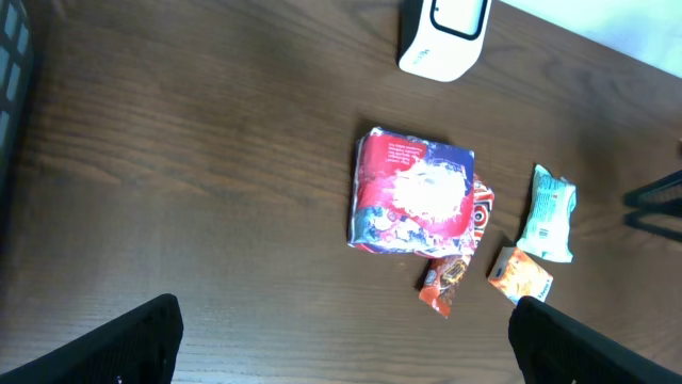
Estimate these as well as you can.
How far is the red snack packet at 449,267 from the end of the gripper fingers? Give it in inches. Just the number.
12.6

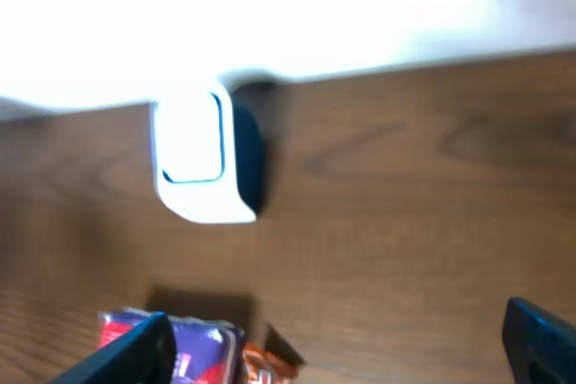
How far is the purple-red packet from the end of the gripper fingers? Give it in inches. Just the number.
9.9

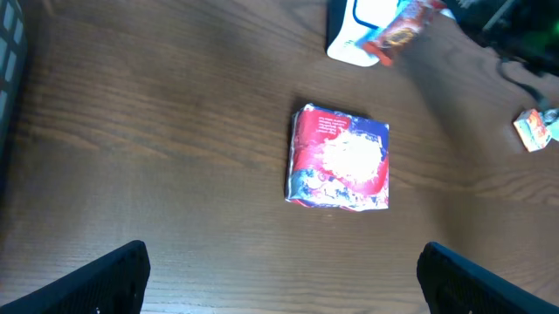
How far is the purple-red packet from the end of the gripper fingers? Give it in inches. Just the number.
10.3

